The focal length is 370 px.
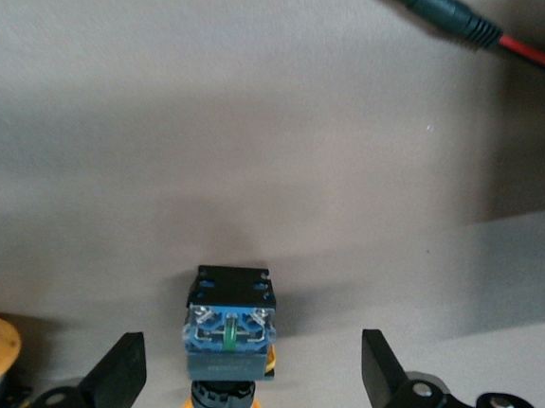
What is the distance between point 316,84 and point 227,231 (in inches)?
2.80

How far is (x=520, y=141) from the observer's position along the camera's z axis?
0.514ft

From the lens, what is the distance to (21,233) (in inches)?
5.92

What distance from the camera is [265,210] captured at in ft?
0.518

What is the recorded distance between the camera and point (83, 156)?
0.141 m

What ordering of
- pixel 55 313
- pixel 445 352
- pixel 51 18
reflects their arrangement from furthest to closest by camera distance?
pixel 445 352
pixel 55 313
pixel 51 18

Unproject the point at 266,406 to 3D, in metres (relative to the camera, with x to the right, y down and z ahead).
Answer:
(-0.003, 0.113, 0.205)

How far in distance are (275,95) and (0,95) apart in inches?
3.83

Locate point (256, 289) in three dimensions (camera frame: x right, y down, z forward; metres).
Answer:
(-0.007, 0.036, 0.156)

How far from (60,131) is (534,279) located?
0.231 metres

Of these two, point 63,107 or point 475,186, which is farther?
point 475,186

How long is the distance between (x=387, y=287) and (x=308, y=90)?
0.340 feet

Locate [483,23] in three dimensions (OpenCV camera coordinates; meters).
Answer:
(0.076, -0.065, 0.129)

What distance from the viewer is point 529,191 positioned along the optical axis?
167 millimetres

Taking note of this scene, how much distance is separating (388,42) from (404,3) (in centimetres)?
1.4

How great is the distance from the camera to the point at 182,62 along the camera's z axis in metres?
0.131

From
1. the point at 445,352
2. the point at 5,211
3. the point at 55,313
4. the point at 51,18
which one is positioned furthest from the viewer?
the point at 445,352

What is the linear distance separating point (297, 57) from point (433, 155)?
0.235ft

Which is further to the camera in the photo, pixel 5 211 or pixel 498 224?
pixel 498 224

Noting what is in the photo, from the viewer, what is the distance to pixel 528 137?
0.513 ft

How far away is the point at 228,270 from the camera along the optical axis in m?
0.165

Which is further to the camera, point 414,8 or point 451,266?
point 451,266

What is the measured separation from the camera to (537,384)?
0.222 meters
